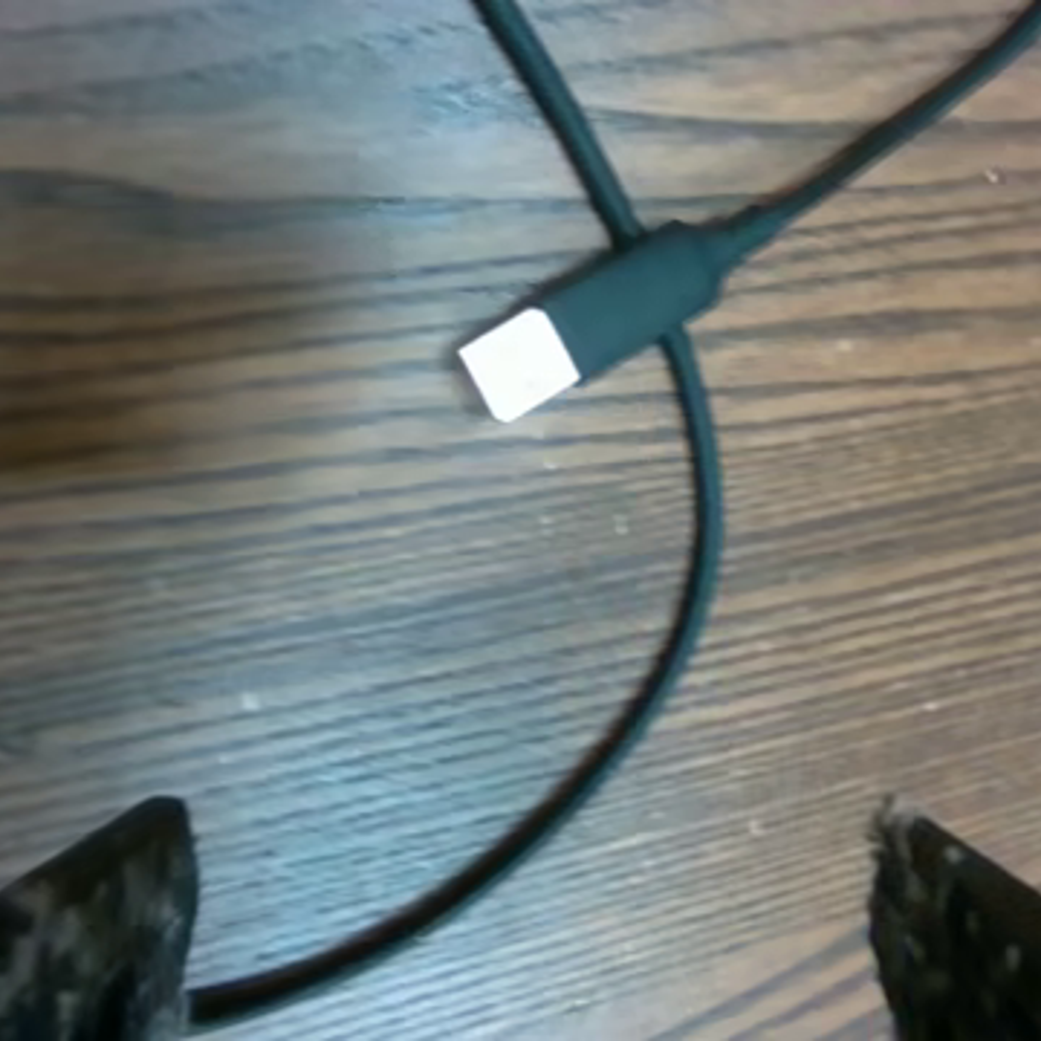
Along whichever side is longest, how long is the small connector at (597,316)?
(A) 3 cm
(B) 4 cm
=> B
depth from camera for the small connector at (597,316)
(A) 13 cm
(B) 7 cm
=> A
